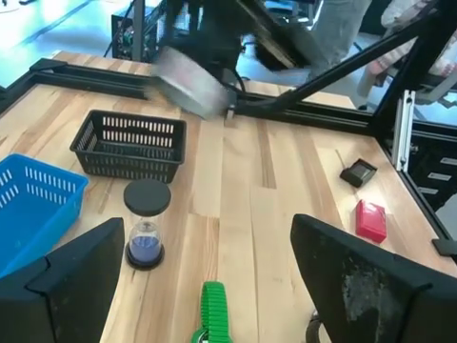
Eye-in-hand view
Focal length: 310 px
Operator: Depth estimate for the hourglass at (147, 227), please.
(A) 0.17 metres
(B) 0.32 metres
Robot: B
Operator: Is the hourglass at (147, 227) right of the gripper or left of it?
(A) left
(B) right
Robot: A
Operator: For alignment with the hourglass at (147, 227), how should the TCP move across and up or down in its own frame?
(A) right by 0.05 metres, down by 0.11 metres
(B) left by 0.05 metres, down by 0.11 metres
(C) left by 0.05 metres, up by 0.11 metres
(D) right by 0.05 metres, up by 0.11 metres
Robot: B
